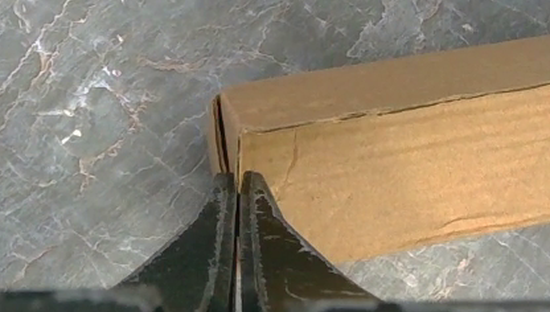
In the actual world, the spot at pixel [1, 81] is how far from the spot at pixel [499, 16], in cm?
23.1cm
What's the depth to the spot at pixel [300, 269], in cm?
8.8cm
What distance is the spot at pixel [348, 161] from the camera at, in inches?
6.5in
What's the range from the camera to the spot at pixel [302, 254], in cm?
9.4cm
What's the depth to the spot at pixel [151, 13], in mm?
254mm
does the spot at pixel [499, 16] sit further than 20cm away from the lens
Yes
